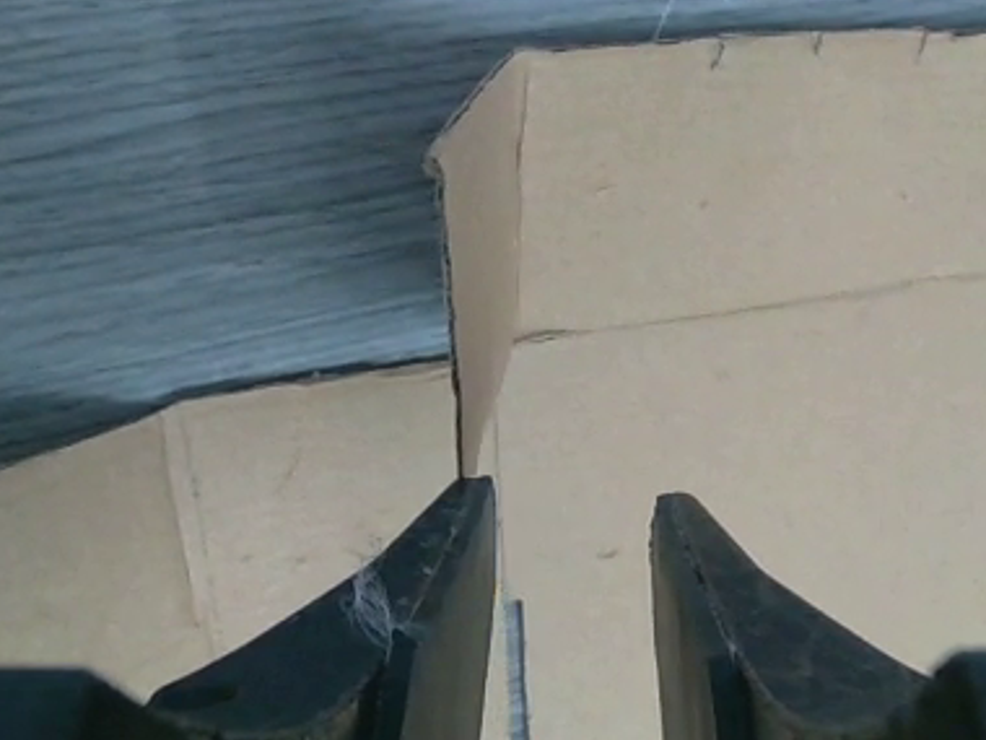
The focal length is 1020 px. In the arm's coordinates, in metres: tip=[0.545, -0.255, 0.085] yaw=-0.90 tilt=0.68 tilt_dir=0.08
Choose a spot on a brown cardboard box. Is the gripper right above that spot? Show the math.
Brown cardboard box: pixel (966, 312)
Going straight down, the gripper lands at: (438, 367)
Error right in the image ≈ 0.136 m
Error up in the image ≈ -0.002 m
Image right, in the arm's axes = (cos(yaw), sin(yaw)) = (cos(-0.90), sin(-0.90)) = (0.622, -0.783)
Image up, in the arm's axes = (-sin(yaw), cos(yaw)) = (0.783, 0.622)
Move = error right * image right + error up * image up = 0.136 * (0.622, -0.783) + (-0.002) * (0.783, 0.622) = (0.083, -0.108) m
Goal = tip + move = (0.545, -0.255) + (0.083, -0.108) = (0.628, -0.363) m
Length of the move = sqrt(0.083^2 + (-0.108)^2) = 0.136 m
Lined up (within 0.02 m)? 0.136 >= 0.02, so no
